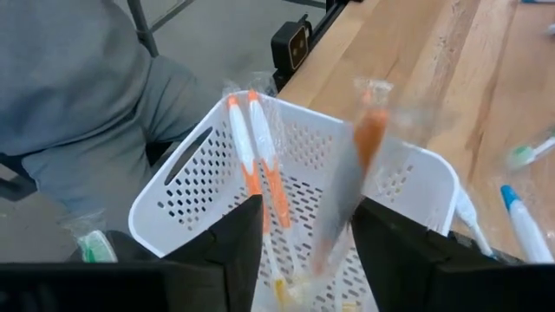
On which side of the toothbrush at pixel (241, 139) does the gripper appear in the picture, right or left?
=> Right.
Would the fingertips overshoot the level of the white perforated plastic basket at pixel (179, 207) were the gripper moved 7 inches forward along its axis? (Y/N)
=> Y.
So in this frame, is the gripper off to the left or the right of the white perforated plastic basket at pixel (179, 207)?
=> Right.
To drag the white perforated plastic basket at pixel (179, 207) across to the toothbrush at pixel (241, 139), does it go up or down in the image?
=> Up.
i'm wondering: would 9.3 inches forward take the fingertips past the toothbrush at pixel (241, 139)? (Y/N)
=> Y.
